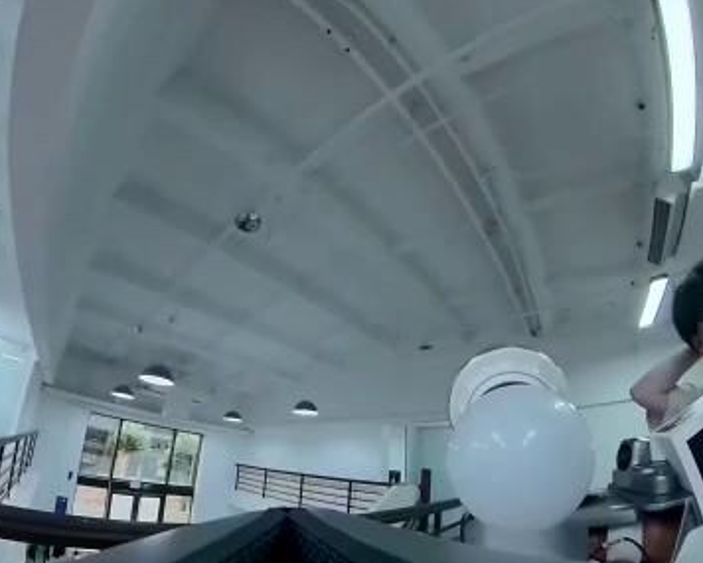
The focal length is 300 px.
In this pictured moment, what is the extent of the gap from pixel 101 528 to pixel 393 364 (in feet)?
19.41

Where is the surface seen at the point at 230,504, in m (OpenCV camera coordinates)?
(-2.581, 4.910, 4.988)

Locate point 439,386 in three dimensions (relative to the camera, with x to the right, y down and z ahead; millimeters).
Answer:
(1712, 1888, 5414)

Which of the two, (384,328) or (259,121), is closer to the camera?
(259,121)

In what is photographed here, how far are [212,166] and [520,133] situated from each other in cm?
265.1

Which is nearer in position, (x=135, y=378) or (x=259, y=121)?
(x=259, y=121)

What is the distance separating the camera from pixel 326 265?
3967mm

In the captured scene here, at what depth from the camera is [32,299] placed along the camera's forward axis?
5.135ft

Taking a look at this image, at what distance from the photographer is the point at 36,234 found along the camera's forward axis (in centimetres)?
107.1

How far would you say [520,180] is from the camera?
2701 mm

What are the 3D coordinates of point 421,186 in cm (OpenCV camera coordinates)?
(67.2, -91.0, 296.6)

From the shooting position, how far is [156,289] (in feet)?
13.38

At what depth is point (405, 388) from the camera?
5637mm

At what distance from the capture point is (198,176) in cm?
275.2

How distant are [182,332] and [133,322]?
1013 mm

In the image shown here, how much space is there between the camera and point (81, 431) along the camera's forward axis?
424.8cm

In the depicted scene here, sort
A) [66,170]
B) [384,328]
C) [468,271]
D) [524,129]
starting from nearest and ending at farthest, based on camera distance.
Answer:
[66,170], [524,129], [468,271], [384,328]

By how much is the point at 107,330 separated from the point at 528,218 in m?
7.26

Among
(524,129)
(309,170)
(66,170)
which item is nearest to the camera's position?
(66,170)

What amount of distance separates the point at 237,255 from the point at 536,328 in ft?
15.44

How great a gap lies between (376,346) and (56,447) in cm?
727.2

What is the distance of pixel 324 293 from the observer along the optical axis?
14.807ft
